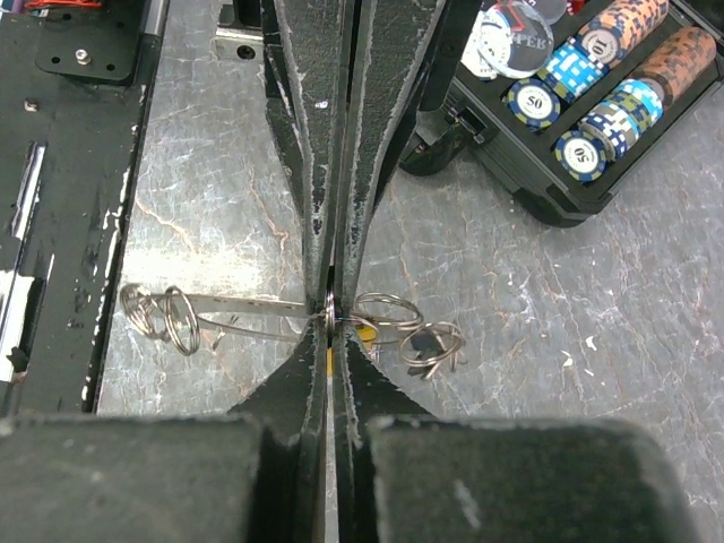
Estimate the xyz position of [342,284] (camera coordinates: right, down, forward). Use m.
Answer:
(-0.005, 0.003, 0.124)

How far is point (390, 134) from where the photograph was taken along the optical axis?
0.117m

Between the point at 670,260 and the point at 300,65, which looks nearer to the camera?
the point at 300,65

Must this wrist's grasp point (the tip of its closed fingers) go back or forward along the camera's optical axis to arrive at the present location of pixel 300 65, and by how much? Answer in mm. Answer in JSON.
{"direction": "back", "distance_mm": 39}

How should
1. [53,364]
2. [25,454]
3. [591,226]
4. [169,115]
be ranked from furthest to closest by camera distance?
[591,226] → [169,115] → [53,364] → [25,454]

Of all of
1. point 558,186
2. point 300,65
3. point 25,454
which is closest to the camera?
point 25,454

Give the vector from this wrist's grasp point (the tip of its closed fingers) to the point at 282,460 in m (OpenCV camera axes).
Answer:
(0.003, -0.001, -0.107)

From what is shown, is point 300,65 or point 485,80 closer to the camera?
point 300,65

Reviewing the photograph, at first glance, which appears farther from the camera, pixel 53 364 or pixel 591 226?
pixel 591 226

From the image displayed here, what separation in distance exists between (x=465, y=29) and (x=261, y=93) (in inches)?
10.85

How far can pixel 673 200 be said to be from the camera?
429 millimetres

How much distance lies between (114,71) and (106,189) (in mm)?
92

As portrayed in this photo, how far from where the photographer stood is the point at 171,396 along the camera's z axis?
316mm

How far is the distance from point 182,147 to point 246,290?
4.77 inches

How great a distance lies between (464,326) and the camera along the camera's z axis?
36.6 centimetres

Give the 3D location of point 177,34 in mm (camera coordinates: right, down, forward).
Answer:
(-150, -192, 388)

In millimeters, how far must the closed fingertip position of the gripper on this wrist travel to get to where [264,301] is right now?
202

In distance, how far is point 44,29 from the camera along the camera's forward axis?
0.355 meters

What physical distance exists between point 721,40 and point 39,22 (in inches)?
21.24

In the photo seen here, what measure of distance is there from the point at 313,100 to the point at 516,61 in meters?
0.301

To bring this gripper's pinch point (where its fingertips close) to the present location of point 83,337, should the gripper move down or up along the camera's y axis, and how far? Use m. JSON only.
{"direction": "down", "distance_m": 0.027}

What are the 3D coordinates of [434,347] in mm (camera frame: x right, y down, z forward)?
(52, 55, 357)

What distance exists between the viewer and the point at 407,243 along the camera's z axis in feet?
1.229

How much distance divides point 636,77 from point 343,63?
357mm

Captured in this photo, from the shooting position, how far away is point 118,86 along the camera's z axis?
0.364 meters

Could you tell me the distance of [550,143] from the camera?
0.354 metres

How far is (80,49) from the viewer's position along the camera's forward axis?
1.169 feet
